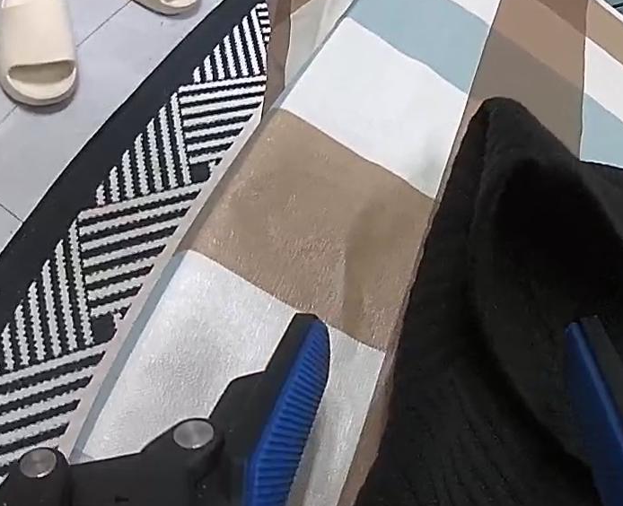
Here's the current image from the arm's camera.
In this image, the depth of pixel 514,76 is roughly 26.5 cm.
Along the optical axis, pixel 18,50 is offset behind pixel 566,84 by 39.8 cm.
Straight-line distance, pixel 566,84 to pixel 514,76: 4.2 cm.
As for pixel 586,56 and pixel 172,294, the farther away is pixel 586,56.
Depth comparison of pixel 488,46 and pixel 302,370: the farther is pixel 488,46.
